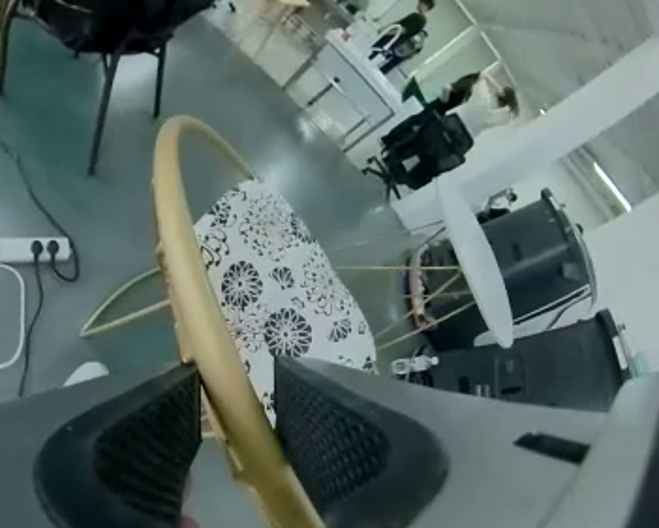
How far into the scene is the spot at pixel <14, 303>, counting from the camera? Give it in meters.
~0.424 m.
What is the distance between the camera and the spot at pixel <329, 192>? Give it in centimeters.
~173.8 cm.
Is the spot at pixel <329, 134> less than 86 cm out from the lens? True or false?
False.
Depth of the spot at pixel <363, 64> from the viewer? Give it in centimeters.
~166.0 cm.
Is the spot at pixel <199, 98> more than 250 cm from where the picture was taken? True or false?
False.
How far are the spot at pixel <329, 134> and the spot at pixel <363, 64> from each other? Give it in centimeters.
~57.5 cm.
